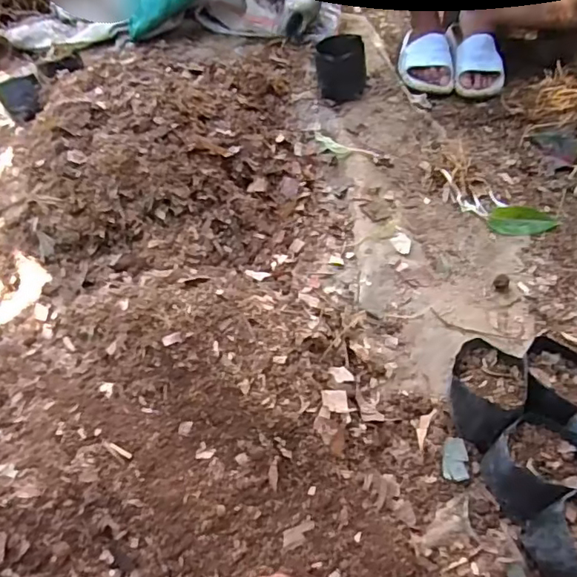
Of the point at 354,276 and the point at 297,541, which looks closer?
the point at 297,541

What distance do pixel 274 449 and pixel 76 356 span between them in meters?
0.36

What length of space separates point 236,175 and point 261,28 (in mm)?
709

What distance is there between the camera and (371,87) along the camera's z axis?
50.30 inches

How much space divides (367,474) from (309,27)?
1.23 meters

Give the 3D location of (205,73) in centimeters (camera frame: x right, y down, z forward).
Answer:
(-19.7, -51.0, 125.2)

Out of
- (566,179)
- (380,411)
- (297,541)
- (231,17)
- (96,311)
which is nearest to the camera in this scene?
(297,541)

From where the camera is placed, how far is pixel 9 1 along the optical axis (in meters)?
1.61

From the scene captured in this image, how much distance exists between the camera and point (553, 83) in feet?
3.66

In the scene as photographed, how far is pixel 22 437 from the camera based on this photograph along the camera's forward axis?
0.70 metres

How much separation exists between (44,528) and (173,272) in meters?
0.41

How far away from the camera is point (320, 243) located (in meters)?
0.95

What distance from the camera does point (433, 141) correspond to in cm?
113.0

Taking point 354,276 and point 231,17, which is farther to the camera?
point 231,17

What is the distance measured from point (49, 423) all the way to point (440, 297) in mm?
612

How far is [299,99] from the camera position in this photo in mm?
1269

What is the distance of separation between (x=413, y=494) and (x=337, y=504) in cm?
10.0

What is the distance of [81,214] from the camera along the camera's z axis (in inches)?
36.84

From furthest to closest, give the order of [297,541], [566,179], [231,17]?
[231,17] > [566,179] > [297,541]

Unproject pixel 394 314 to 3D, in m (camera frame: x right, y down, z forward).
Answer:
(0.173, 0.042, 0.861)

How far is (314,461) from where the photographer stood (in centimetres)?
68.6

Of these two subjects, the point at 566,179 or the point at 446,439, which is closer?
the point at 446,439

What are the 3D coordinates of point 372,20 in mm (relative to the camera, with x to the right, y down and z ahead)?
(237, -755, 1490)
